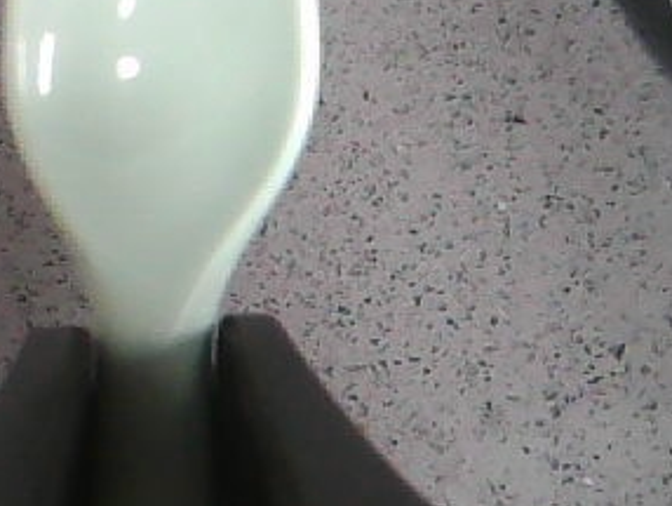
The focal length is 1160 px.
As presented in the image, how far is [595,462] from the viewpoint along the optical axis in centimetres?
30.4

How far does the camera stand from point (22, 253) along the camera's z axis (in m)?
0.30

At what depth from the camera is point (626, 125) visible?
0.34 m

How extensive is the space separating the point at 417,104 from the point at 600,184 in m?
0.05

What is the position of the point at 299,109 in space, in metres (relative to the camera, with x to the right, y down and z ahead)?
(-0.004, -0.015, 0.122)

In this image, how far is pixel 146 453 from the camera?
112 mm

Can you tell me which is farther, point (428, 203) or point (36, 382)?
point (428, 203)

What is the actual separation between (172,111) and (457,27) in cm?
24.1

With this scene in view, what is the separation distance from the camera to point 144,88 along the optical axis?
12.1 centimetres

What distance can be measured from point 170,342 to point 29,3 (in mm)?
41

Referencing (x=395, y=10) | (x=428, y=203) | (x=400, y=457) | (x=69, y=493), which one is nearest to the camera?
(x=69, y=493)

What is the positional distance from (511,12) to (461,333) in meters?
0.10

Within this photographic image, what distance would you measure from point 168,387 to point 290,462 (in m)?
0.03

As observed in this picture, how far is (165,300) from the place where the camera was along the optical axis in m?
0.11

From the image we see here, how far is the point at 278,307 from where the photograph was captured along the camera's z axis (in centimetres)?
30.6

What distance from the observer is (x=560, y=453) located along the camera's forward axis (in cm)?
30.3

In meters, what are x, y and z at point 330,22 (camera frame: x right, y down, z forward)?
(-0.001, -0.068, 0.345)

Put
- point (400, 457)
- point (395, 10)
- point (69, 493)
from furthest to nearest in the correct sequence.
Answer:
point (395, 10)
point (400, 457)
point (69, 493)

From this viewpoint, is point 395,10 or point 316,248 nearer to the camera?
point 316,248

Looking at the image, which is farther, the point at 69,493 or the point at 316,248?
the point at 316,248

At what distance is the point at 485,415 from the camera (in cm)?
30.3

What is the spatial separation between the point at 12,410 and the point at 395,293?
22.1cm

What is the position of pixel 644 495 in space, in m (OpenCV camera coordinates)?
(0.071, 0.056, 0.302)
